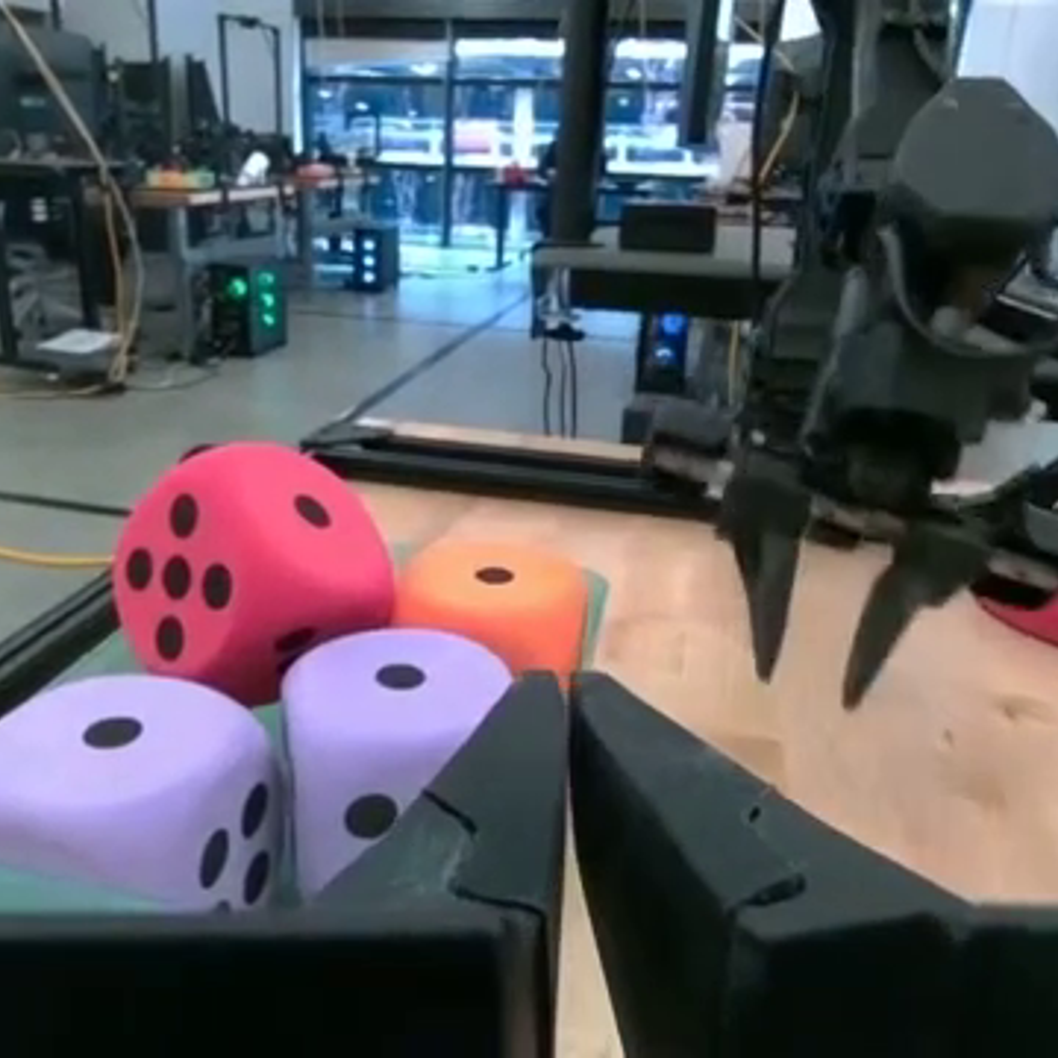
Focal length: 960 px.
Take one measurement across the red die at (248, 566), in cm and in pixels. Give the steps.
Physical size ≈ 10.6 cm
Endpoints: (132, 644), (357, 494)
Apparent size = sqrt((357 - 132)^2 + (644 - 494)^2) = 270 px
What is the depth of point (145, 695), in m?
0.306
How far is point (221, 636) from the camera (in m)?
0.346
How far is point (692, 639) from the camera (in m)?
0.528
